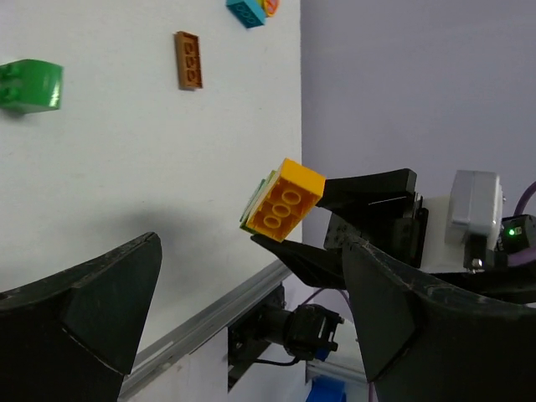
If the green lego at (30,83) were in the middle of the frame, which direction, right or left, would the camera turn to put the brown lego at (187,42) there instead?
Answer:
right
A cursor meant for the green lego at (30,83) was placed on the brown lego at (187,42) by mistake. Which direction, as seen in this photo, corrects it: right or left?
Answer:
left
